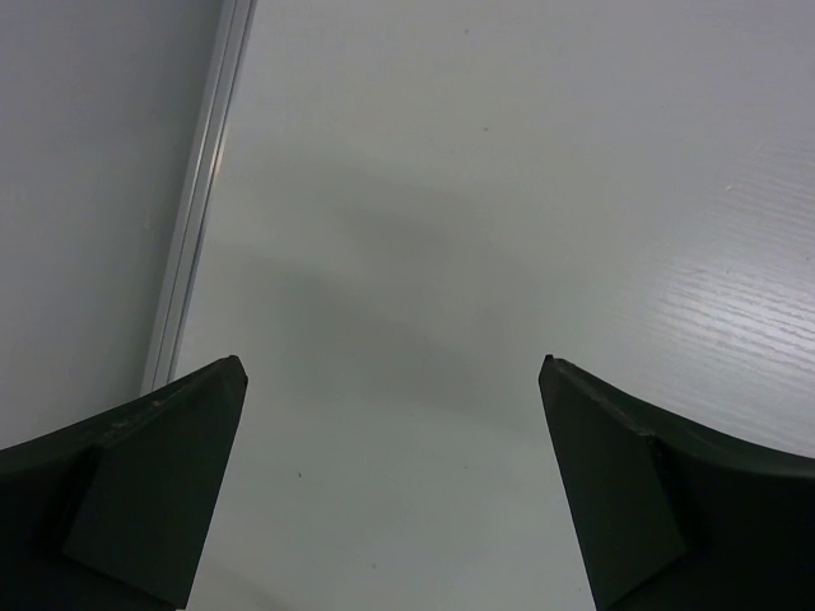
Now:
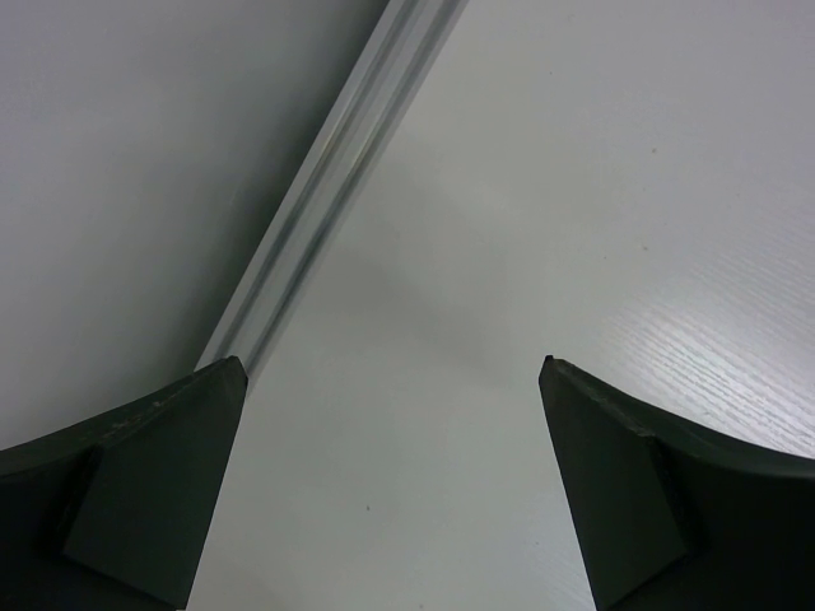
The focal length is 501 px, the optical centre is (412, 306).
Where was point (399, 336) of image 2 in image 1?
[283, 293]
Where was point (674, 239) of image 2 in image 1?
[506, 112]
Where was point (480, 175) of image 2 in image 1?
[315, 113]
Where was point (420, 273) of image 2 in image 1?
[287, 225]
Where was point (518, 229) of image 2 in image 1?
[362, 153]
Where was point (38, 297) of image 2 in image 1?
out of view
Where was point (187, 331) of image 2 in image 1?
[132, 359]
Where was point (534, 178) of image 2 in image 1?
[363, 99]
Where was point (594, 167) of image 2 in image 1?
[413, 69]
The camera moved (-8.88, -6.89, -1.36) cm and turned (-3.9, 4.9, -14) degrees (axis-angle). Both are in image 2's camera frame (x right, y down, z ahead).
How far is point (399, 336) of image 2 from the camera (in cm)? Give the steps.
In image 1: (283, 293)
Lens distortion: small
Corrected for the turn = (283, 293) rotated by (3.9, -4.9, 14) degrees = (247, 221)
Parallax in x = 247 − 399 = -152 px
Pixels from centre = 247 − 412 = -165 px
Depth = (focal length × move right − pixels from centre × move ahead) / parallax = (501 × (-8.88) − (-165) × (-1.36)) / (-152) = (-4448.88 − 224.4) / (-152) = -4673.28 / (-152) = 30.7 cm
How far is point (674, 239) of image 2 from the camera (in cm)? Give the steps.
In image 1: (506, 112)
Lens distortion: small
Corrected for the turn = (506, 112) rotated by (3.9, -4.9, 14) degrees = (513, 100)
Parallax in x = 513 − 674 = -161 px
Pixels from centre = 513 − 412 = 101 px
Depth = (focal length × move right − pixels from centre × move ahead) / parallax = (501 × (-8.88) − 101 × (-1.36)) / (-161) = (-4448.88 − (-137.36)) / (-161) = -4311.52 / (-161) = 26.8 cm
